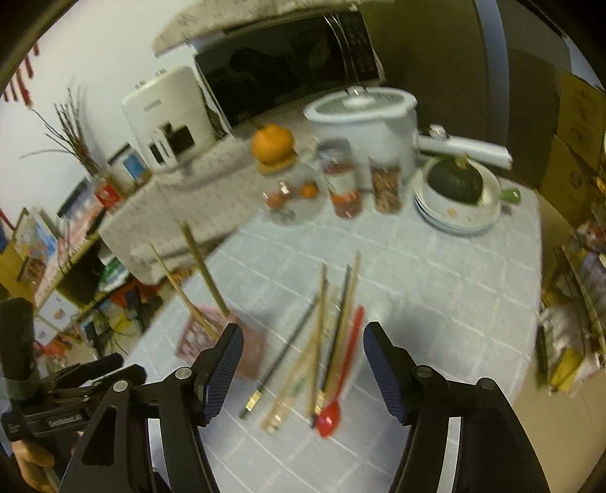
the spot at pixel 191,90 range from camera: 17.8 in
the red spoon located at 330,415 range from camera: 9.5 in
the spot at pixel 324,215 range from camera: 18.3 in
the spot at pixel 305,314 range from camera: 13.7 in
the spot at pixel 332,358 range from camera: 11.5 in
